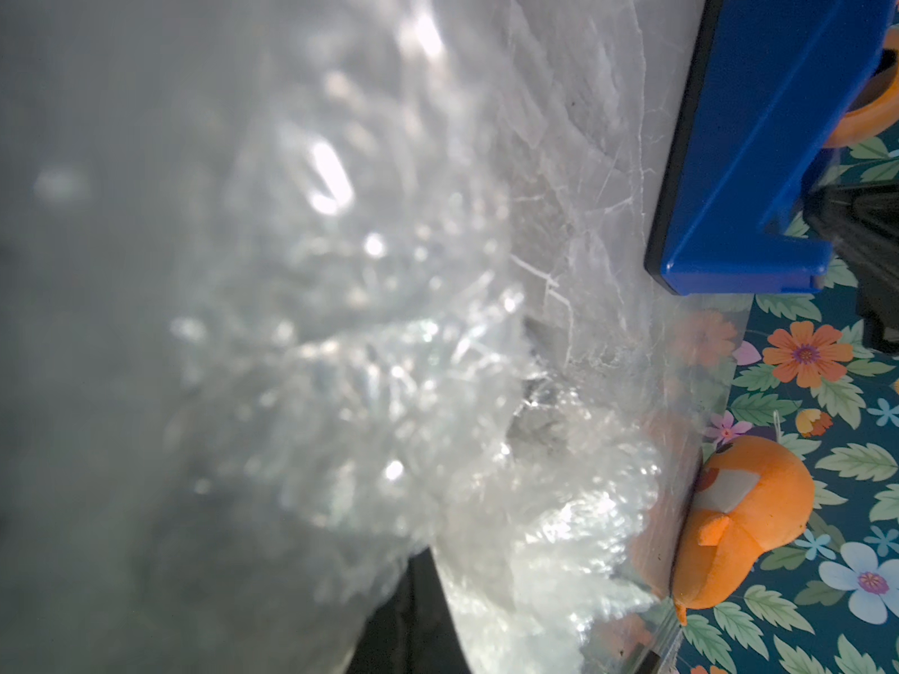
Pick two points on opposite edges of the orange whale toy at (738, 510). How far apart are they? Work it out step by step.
Actual span ≈ 18.0 cm
Edge pixels: (675, 565), (799, 459)
Apparent span = sqrt((799 - 675)^2 + (565 - 459)^2) = 163 px
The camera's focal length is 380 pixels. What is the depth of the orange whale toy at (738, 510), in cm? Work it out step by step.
Distance = focal length * actual span / apparent span = 380 * 18.0 / 163 = 42.0 cm
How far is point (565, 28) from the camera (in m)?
0.117
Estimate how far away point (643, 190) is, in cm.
18.2
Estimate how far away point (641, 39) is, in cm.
15.3
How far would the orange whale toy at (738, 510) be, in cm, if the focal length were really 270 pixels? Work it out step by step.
Distance = focal length * actual span / apparent span = 270 * 18.0 / 163 = 29.8 cm
